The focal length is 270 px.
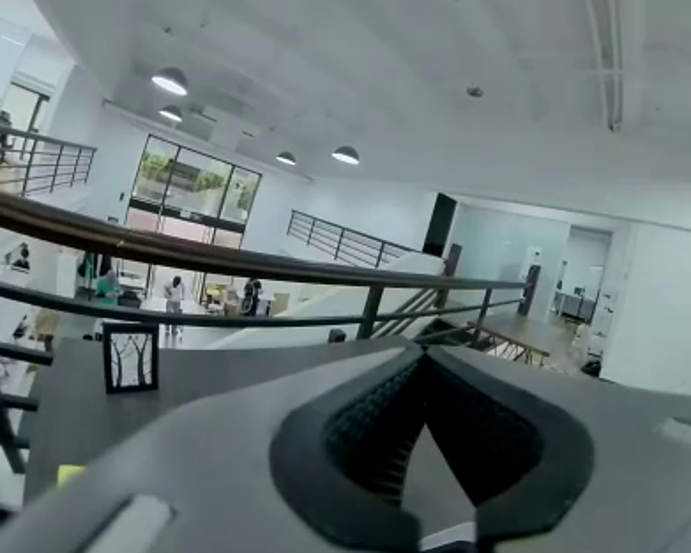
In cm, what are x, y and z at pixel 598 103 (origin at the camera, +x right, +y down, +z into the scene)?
(309.0, -210.7, 188.6)

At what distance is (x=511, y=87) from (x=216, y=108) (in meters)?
6.067

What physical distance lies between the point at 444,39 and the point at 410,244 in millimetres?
3329

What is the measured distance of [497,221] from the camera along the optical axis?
14.219 feet

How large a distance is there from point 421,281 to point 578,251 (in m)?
4.617

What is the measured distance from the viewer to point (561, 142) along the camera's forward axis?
258.1cm

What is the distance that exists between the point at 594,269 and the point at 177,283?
27.195 ft

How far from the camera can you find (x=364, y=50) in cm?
291.7

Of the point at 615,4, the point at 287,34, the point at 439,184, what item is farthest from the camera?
the point at 439,184

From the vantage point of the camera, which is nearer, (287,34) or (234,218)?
(287,34)

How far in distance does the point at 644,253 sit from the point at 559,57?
2.633 metres

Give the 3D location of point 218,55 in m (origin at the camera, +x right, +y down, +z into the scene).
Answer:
(-2.542, -3.676, 3.762)

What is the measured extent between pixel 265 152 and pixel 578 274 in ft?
24.541

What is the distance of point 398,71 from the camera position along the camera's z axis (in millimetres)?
3151

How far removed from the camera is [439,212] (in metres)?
4.550

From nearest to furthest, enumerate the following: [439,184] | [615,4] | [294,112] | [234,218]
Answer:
[615,4], [439,184], [294,112], [234,218]

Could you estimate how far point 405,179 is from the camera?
4.668 m

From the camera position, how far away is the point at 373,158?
5.275 m

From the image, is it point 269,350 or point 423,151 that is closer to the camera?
point 269,350

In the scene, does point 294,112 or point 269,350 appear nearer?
point 269,350

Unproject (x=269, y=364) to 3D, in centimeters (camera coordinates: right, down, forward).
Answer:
(-22.3, 25.6, 80.2)

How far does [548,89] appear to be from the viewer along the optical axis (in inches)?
85.76

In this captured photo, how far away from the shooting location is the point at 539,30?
1447 millimetres
